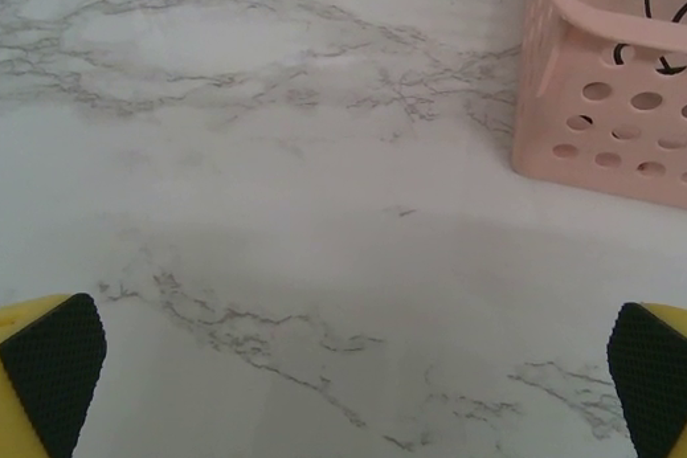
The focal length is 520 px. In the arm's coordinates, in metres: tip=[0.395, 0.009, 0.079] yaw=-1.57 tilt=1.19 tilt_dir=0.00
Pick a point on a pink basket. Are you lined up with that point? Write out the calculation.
Pink basket: pixel (601, 125)
Spot straight below the gripper: (352, 422)
Gap right in the image ≈ 0.079 m
Gap up in the image ≈ 0.081 m
Image right, in the arm's axes = (cos(yaw), sin(yaw)) = (cos(-1.57), sin(-1.57)) = (0.001, -1.000)
Image up, in the arm's axes = (-sin(yaw), cos(yaw)) = (1.000, 0.001)
Move = gap right × image right + gap up × image up = 0.079 × (0.001, -1.000) + 0.081 × (1.000, 0.001) = (0.081, -0.079) m
Target = tip + move = (0.395, 0.009) + (0.081, -0.079) = (0.476, -0.070) m
Distance to move = √(0.081² + (-0.079)²) = 0.113 m
Lined up (within 0.02 m)? 0.113 ≥ 0.02, so no
